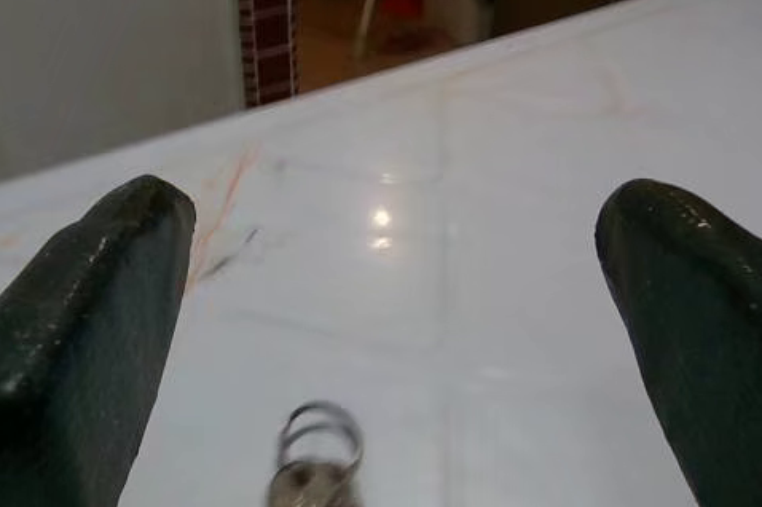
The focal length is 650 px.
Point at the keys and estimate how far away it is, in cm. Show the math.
Location: (308, 498)
Endpoints: (271, 480), (354, 480)
Size in pixels = 354 - 271 = 83 px
Physical size ~ 2.7 cm
Depth = focal length * physical size / size in pixels = 650 * 2.7 / 83 = 21.1 cm
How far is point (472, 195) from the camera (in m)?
0.337
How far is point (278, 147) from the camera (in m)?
0.372
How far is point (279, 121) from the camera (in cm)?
39.5
